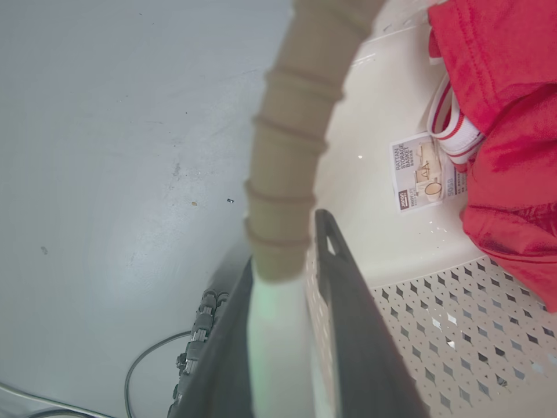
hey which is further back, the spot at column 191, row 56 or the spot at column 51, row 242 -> The spot at column 51, row 242
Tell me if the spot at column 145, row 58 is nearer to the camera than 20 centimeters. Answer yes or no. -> No
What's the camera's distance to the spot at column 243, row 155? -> 41.9 centimeters
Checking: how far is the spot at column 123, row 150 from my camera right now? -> 42.0 centimeters
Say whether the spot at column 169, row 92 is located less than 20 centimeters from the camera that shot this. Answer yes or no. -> No
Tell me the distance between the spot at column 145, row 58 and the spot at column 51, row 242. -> 30.5 centimeters
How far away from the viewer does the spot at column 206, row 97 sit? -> 40.3 centimeters
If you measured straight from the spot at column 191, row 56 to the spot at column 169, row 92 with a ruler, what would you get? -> 5.7 centimeters
